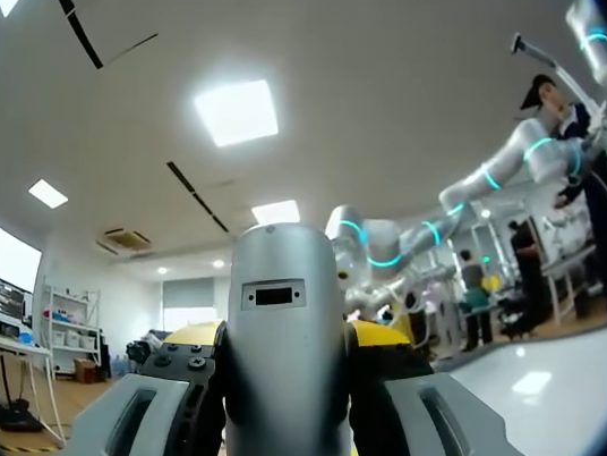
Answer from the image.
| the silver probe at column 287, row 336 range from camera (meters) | 0.08 |
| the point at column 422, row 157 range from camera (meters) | 2.74 |
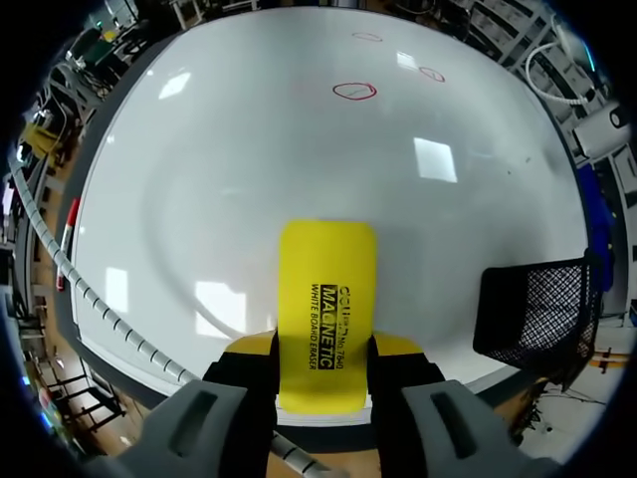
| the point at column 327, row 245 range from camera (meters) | 0.10 |
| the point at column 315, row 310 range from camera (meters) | 0.09 |
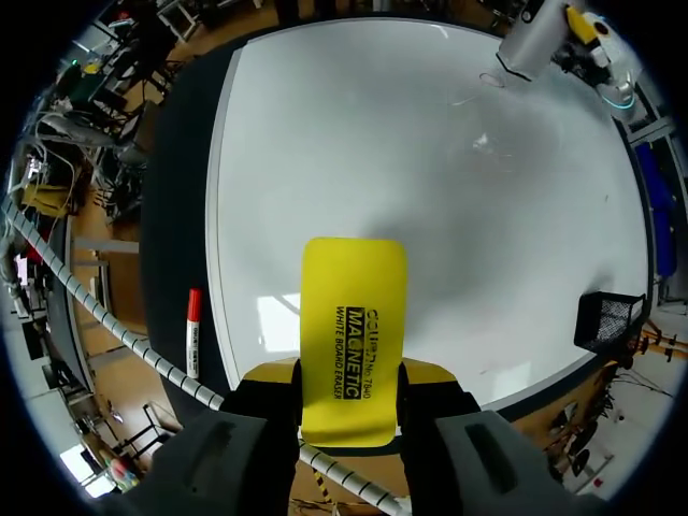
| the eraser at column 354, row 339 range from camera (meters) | 0.09 |
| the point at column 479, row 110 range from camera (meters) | 0.19 |
